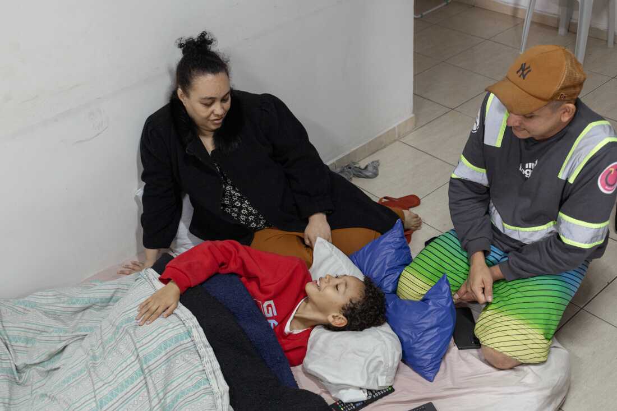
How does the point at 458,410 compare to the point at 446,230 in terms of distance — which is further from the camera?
the point at 446,230

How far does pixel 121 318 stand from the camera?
6.16ft

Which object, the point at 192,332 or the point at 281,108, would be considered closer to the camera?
the point at 192,332

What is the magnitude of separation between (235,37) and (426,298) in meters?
1.18

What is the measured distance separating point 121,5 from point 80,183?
64cm

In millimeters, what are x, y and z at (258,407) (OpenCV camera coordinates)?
(-136, 554, 1714)

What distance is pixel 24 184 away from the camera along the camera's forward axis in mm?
2100

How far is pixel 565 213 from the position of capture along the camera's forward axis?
1788mm

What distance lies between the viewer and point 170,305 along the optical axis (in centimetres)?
187

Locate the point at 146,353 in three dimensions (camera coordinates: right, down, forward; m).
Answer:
(-0.46, 0.42, 1.77)

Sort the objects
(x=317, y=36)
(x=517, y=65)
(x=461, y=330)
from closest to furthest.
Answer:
(x=517, y=65) < (x=461, y=330) < (x=317, y=36)

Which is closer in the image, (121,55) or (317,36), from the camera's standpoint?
(121,55)

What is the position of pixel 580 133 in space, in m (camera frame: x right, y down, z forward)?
(0.76, -0.20, 1.75)

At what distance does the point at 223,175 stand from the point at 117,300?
566mm

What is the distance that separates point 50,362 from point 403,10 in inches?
81.9

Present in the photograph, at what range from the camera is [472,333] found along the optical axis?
207 cm

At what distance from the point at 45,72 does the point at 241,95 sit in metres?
0.64

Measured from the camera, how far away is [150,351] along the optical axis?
1.77 metres

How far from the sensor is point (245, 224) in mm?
2336

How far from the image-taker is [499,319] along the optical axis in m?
1.92

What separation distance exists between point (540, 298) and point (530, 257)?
12 centimetres

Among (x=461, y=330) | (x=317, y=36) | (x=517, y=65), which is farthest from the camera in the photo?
(x=317, y=36)

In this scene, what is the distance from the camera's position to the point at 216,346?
183 cm
